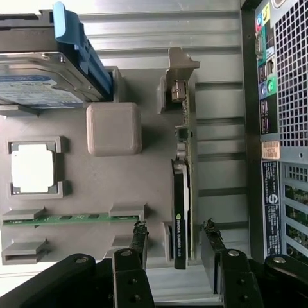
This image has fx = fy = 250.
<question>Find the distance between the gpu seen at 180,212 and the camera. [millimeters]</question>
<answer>204 mm</answer>
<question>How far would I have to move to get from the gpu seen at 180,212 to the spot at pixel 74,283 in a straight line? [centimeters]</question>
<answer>12.6 cm</answer>
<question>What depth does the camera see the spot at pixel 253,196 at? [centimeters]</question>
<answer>27.1 cm</answer>
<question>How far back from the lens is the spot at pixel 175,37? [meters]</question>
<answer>0.280 m</answer>
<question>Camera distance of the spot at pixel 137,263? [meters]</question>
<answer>0.094 m</answer>
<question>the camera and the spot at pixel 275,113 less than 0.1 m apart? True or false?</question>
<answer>false</answer>
